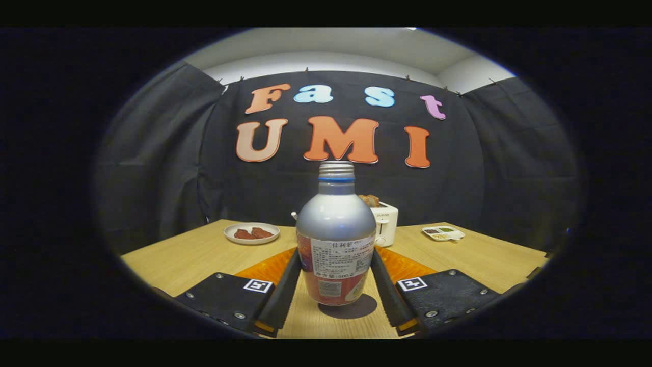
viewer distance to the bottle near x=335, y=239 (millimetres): 105
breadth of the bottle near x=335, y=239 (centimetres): 5.8
